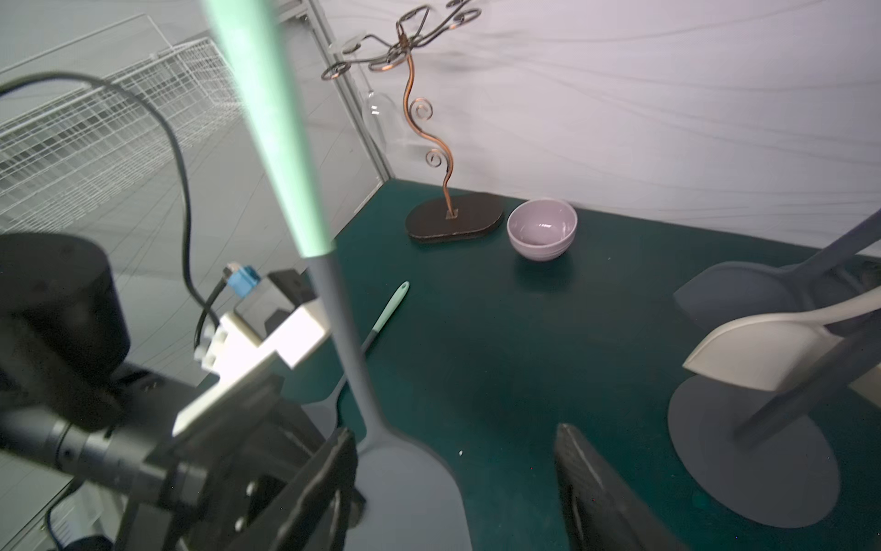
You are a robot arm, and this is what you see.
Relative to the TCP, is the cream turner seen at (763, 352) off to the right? yes
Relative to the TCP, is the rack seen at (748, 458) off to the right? yes
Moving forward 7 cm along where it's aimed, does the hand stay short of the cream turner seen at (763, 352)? yes
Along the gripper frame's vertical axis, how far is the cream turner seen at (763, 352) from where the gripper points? down by 8.6 cm
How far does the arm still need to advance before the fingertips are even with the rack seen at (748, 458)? approx. 15.1 cm
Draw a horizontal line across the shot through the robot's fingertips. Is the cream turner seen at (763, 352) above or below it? above
